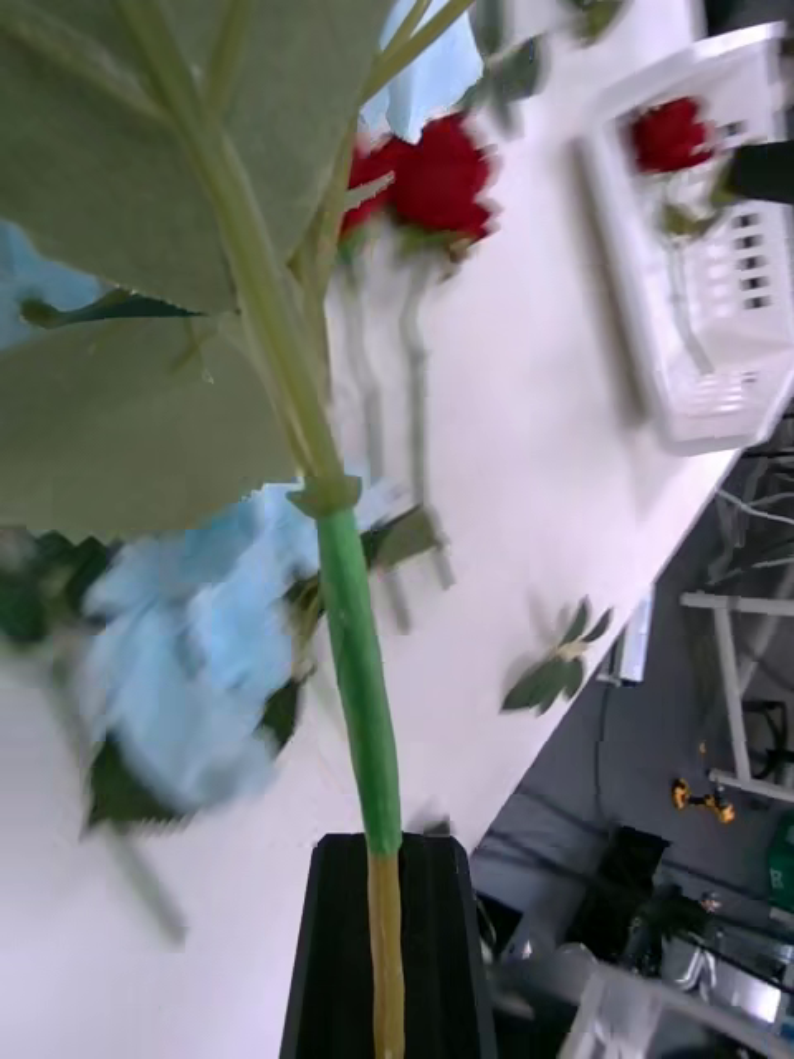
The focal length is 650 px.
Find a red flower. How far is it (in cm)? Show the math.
Pixel: (677, 134)
Endpoints: (661, 106), (682, 169)
Size in the image = √((682 - 661)² + (169 - 106)²) = 66 px
Real size ≈ 6.4 cm
Depth = focal length × real size / size in the image = 650 × 6.4 / 66 = 63.0 cm
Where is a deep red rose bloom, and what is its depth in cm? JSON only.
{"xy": [445, 177], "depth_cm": 39.4}
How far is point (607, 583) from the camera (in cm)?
66.9
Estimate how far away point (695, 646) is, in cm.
286.3
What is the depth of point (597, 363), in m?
0.646
